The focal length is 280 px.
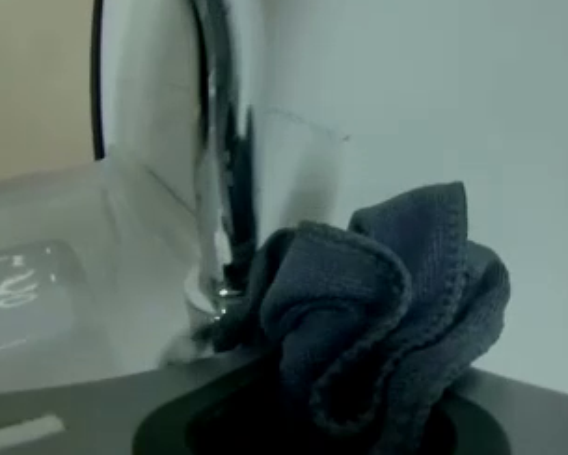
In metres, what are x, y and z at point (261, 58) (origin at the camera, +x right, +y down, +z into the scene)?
(-0.018, -0.115, 0.175)

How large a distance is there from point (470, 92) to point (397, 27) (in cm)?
4.7

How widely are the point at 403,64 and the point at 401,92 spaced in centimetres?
1.3

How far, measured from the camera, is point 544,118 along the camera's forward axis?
6.9cm

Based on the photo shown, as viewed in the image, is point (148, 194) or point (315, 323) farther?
point (148, 194)

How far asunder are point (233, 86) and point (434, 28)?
8.8cm

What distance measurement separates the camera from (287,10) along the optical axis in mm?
148

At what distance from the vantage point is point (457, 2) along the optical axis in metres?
0.08

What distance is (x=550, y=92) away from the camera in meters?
0.07

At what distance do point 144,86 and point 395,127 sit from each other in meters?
0.39

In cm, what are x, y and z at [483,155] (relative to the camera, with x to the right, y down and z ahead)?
(7.7, -2.8, 9.0)

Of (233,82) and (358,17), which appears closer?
(233,82)

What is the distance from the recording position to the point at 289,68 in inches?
6.23

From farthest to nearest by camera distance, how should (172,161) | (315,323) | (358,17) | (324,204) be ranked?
(172,161) > (324,204) > (358,17) > (315,323)

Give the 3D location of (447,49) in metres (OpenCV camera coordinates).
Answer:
(0.065, -0.073, 0.089)

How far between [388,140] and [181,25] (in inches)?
11.02

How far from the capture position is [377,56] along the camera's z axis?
0.375 feet

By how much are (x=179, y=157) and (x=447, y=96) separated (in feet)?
0.94

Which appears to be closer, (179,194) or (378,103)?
(378,103)

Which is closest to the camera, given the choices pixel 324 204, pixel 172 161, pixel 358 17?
pixel 358 17

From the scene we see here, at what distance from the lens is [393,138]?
0.12 metres

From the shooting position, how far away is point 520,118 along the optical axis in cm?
7.6

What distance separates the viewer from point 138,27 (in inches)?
14.32
